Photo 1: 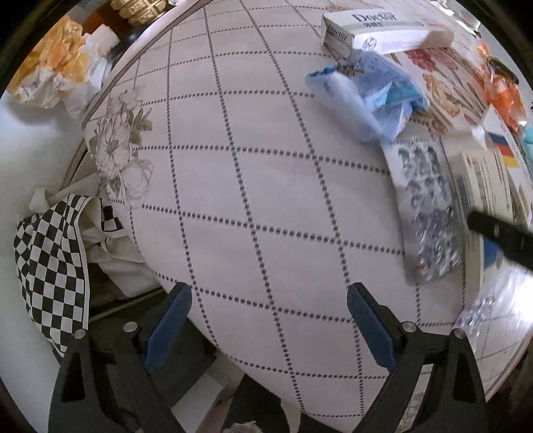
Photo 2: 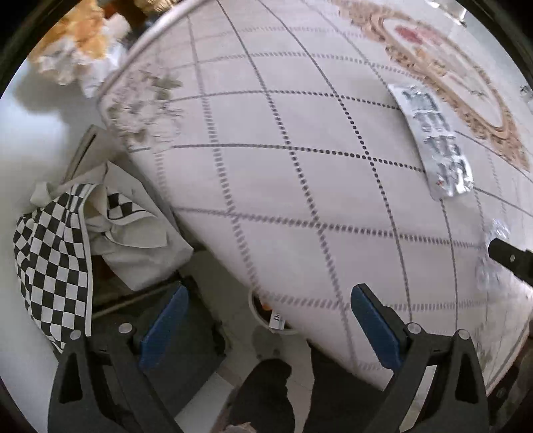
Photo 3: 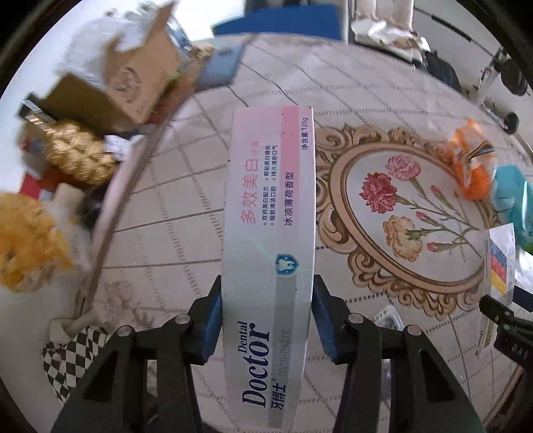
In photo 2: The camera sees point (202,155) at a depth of 16.6 cm.
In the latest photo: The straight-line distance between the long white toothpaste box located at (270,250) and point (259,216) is 1.8 cm.
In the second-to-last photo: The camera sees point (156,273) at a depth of 48.3 cm.
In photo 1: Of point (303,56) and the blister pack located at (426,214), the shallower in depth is the blister pack located at (426,214).
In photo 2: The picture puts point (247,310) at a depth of 87.1 cm.
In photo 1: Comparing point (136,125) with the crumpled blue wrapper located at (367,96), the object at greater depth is point (136,125).
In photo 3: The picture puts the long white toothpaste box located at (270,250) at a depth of 9.9 cm.
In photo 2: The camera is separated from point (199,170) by 16.6 cm.
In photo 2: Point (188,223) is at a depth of 16.6 cm.
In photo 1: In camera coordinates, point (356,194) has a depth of 14.2 cm.
